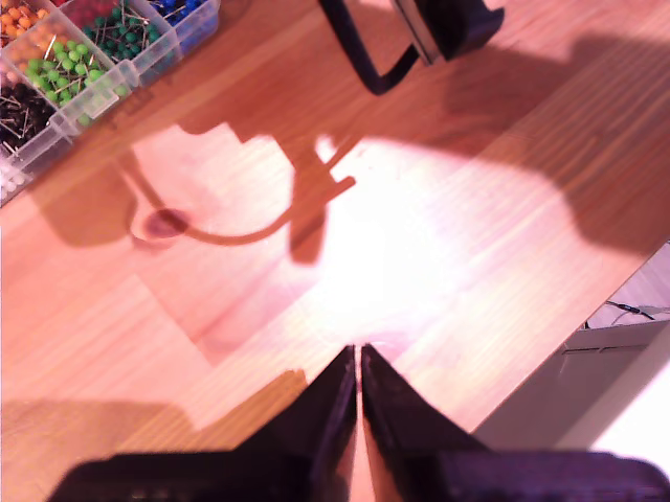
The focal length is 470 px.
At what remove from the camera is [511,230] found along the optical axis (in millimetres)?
206

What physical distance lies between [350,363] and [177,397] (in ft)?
0.288

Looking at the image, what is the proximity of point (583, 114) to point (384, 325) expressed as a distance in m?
0.136

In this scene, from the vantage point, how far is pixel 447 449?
0.080 meters

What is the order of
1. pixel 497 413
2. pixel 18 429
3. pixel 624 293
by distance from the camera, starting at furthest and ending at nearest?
pixel 624 293
pixel 497 413
pixel 18 429

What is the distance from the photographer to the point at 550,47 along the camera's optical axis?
0.729 ft

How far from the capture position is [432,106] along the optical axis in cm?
20.8

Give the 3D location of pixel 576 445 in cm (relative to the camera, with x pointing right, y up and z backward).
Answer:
(9.7, -7.8, -19.8)

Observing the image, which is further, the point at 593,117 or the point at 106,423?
the point at 593,117

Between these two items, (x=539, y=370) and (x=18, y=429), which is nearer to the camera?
(x=18, y=429)

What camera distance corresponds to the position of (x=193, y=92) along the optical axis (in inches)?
7.52

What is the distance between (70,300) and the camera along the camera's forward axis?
17.3cm

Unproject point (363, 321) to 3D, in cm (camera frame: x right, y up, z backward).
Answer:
(0.9, -2.6, -19.0)

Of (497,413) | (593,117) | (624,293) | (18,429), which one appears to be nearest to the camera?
(18,429)

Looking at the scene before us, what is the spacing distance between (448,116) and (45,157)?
0.528ft

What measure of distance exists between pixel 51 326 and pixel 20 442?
0.041 meters

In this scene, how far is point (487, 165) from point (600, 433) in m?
0.122

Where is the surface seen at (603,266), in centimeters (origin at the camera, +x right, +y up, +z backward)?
(11.6, -0.4, -21.1)

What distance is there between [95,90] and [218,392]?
0.117 m

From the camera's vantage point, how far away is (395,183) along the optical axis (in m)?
0.200

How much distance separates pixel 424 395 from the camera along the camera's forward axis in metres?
0.190

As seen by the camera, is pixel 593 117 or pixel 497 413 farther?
pixel 593 117

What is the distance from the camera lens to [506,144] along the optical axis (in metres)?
0.211
